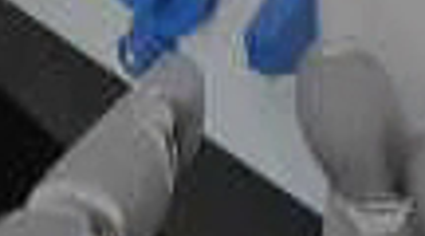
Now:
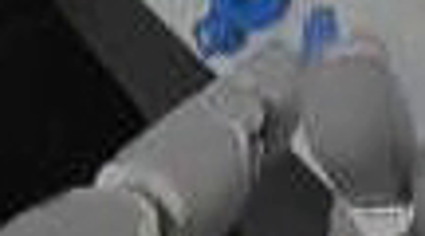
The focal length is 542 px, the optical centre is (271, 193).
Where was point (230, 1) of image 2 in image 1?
[152, 7]
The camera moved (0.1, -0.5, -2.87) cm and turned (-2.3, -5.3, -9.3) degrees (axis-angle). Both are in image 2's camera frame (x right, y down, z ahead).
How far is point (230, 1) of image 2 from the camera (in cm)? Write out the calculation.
Match in image 1: (152, 7)
Lens distortion: too large to triangulate
Estimated depth ≈ 22.7 cm
